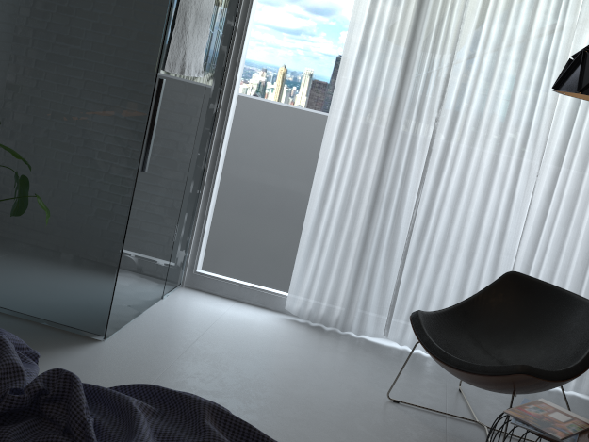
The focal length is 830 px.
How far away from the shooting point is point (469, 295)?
481cm

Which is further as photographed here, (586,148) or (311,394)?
(586,148)

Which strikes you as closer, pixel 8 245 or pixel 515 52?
pixel 8 245

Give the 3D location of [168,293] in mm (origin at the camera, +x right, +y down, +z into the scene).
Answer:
(-737, 422, 4888)

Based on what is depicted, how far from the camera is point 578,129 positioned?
4.55 meters

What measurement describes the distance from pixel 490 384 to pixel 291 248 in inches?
69.8

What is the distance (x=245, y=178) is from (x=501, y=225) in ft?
5.04

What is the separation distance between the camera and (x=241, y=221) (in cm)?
509

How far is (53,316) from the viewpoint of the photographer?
402cm

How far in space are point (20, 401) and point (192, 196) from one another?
306 centimetres

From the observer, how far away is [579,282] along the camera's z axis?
464cm

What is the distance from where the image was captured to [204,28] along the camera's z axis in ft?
14.0

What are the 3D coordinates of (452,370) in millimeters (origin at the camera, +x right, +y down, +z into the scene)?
(694, 655, 3679)

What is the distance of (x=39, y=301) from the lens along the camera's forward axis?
4.02 metres

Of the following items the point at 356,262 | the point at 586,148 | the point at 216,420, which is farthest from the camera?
the point at 356,262

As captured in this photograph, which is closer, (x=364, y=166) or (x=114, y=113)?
(x=114, y=113)

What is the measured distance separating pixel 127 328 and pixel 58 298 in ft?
1.31

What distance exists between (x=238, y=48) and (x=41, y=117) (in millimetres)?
1418

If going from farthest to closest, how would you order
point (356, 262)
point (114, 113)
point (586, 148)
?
point (356, 262), point (586, 148), point (114, 113)

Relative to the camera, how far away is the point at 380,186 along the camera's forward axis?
476 centimetres

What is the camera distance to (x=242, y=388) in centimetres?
380

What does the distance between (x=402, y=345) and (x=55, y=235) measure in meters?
2.11

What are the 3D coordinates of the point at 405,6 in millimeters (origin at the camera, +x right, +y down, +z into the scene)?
(623, -1205, 4614)
